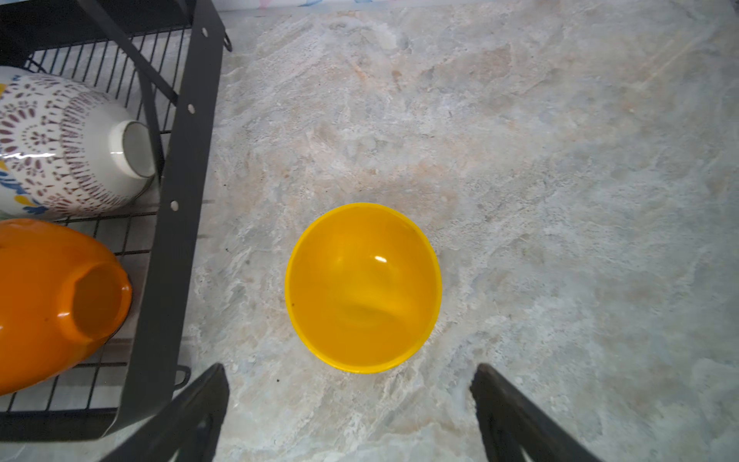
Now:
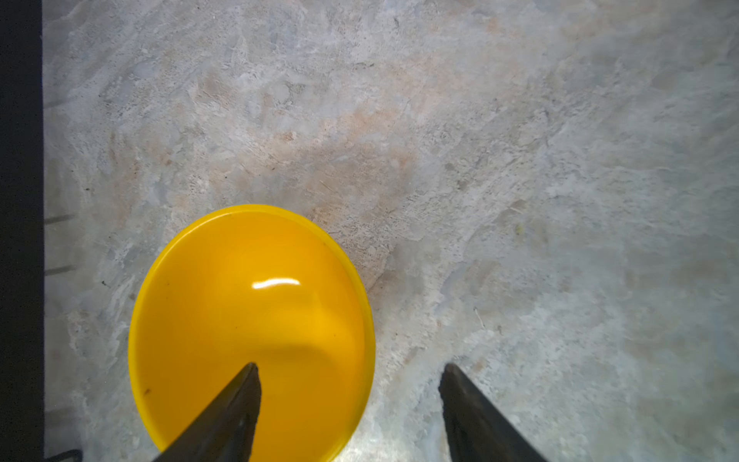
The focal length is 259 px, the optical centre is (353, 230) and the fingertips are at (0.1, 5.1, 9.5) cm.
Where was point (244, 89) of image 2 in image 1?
[345, 138]
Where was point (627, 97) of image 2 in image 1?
[595, 180]
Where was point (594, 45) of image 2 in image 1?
[574, 147]
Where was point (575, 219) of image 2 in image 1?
[562, 250]
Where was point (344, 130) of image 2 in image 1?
[411, 173]
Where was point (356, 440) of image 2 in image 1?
[404, 382]
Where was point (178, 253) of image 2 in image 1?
[318, 226]
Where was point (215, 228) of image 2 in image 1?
[347, 214]
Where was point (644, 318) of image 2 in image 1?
[607, 320]
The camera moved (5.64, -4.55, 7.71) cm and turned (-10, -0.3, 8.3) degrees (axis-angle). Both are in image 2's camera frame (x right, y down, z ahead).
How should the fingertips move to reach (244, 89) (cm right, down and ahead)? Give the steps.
Same point in image 1: (345, 138)
Lens distortion: small
With the camera's turn undone = (345, 138) rotated by (10, 0.3, -8.3) degrees = (328, 86)
Parallax in x = 328 - 244 = 84 px
Pixels from centre = 328 - 353 = -25 px
Depth = (focal length × move right - pixels from centre × move ahead) / parallax = (259 × 5.64 - (-25) × 7.71) / 84 = (1460.76 - (-192.75)) / 84 = 1653.51 / 84 = 19.7 cm
Right of the camera ≈ -8.2 cm
Down from the camera ≈ -10.1 cm
From the fingertips = (right, down, depth) - fingertips = (-8.2, -10.1, 19.7) - (0.1, 5.1, 9.5) = (-8.3, -15.2, 10.2) cm
Between the fingers? no
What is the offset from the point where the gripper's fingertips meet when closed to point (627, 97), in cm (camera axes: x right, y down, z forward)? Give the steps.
Same point in image 1: (595, 180)
Lens distortion: small
With the camera's turn undone = (595, 180) rotated by (10, 0.3, -8.3) degrees = (599, 93)
Parallax in x = 599 - 627 = -28 px
Pixels from centre = 599 - 353 = 246 px
Depth = (focal length × move right - pixels from centre × move ahead) / parallax = (259 × 5.64 - 246 × 7.71) / (-28) = (1460.76 - 1896.66) / (-28) = -435.9 / (-28) = 15.6 cm
Right of the camera ≈ 16.6 cm
Down from the camera ≈ -7.5 cm
From the fingertips = (right, down, depth) - fingertips = (16.6, -7.5, 15.6) - (0.1, 5.1, 9.5) = (16.5, -12.6, 6.1) cm
Between the fingers? no
